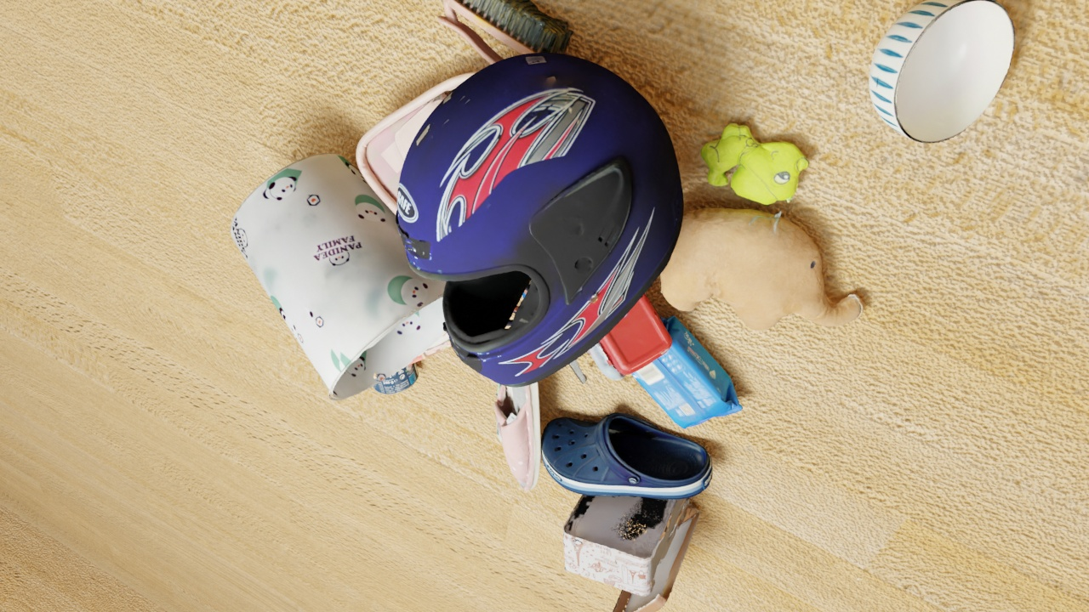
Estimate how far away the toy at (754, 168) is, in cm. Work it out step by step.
Edges: (703, 145), (798, 183)
Physical size: about 10.5 cm
Size in pixels = sqrt((798 - 703)^2 + (183 - 145)^2) = 102 px
Focal length: about 780 px
Distance = focal length * physical size / size in pixels = 780 * 10.5 / 102 = 80.3 cm
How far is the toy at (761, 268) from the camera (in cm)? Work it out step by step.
Edges: (670, 257), (862, 306)
Physical size: about 21.4 cm
Size in pixels = sqrt((862 - 670)^2 + (306 - 257)^2) = 198 px
Distance = focal length * physical size / size in pixels = 780 * 21.4 / 198 = 84.3 cm
